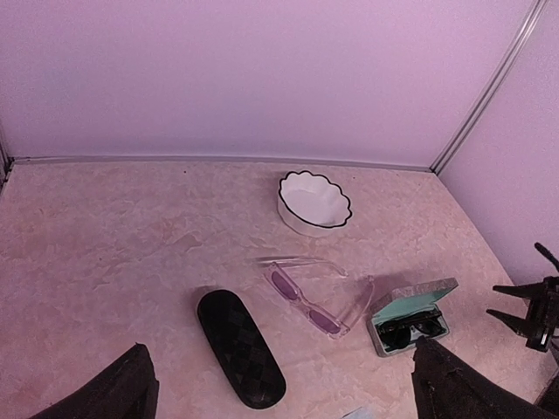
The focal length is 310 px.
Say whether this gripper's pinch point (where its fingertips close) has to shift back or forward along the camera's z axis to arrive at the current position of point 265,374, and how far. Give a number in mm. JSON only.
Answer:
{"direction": "forward", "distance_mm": 229}

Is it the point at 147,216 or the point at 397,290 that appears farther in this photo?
the point at 147,216

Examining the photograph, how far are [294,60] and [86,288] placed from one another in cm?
50.8

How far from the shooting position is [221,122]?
57.8 cm

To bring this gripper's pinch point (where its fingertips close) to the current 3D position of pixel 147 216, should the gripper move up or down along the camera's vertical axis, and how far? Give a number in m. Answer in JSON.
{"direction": "up", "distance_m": 0.041}

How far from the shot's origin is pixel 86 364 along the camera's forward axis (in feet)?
0.922

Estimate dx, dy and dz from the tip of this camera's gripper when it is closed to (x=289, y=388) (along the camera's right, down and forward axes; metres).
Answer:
(0.010, 0.175, 0.251)

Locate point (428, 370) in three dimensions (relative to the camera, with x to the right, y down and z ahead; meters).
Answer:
(0.048, 0.052, 0.083)

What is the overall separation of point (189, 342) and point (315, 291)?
0.205 meters

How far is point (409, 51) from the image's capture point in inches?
22.80

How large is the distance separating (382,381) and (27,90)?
2.397 feet

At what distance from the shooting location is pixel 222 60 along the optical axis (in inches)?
18.93

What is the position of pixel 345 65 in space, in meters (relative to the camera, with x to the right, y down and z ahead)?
(0.131, -0.290, 0.566)

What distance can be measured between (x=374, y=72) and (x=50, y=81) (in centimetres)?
62.8

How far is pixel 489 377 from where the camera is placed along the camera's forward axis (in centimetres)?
42.8

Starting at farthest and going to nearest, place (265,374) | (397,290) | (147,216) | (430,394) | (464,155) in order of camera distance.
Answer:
(464,155), (147,216), (397,290), (265,374), (430,394)

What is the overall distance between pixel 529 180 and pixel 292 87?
695 millimetres

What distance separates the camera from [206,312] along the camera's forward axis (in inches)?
14.12

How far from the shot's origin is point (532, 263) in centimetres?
65.4

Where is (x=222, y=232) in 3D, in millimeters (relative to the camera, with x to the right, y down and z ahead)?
(-93, 36, 486)

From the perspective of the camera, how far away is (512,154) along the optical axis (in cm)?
70.8

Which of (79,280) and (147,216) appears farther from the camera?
(147,216)

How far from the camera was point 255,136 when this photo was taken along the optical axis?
24.88 inches

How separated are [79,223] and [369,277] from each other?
1.594ft

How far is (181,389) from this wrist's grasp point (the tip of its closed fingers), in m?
0.288

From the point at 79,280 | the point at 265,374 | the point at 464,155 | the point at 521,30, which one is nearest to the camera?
the point at 265,374

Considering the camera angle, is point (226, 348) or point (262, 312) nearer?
point (226, 348)
